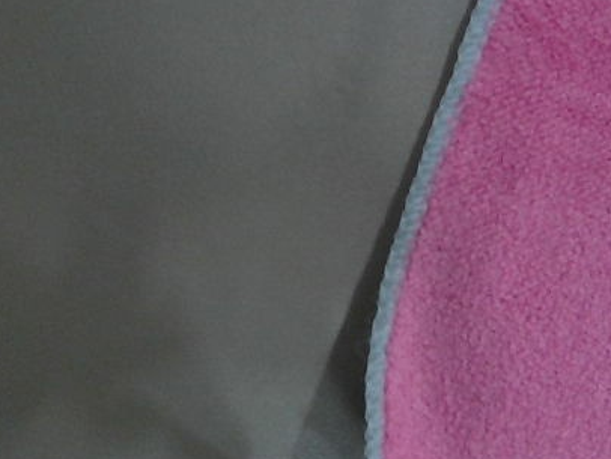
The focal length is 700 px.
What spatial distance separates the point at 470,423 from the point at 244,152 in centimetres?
9.1

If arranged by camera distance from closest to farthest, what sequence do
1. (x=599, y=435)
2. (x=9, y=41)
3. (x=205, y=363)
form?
(x=9, y=41)
(x=205, y=363)
(x=599, y=435)

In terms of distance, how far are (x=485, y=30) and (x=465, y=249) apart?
0.178 feet

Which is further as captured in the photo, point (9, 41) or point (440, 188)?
point (440, 188)

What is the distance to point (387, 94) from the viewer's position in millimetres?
164

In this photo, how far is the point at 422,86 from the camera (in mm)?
165

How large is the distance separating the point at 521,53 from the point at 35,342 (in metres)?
0.130

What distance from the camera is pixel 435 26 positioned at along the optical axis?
0.164 m

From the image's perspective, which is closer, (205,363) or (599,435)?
(205,363)

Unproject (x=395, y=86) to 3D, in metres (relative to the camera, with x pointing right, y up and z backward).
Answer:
(0.021, 0.034, -0.164)

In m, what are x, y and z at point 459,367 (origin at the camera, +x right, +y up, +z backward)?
(0.039, -0.035, -0.177)

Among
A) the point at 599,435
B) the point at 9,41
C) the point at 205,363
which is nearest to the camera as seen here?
the point at 9,41

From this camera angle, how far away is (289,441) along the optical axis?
6.78 inches

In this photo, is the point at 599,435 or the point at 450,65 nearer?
the point at 450,65

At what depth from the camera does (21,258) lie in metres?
0.152

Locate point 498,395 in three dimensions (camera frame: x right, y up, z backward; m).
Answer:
(0.050, -0.043, -0.181)

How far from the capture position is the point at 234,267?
0.532ft

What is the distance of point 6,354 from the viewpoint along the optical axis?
15.4cm

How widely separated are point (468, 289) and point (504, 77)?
0.054 meters

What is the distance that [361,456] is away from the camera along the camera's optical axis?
0.177 meters

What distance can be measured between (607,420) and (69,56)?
16.5 cm

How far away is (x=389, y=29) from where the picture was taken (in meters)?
0.161

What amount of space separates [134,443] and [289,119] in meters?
0.080
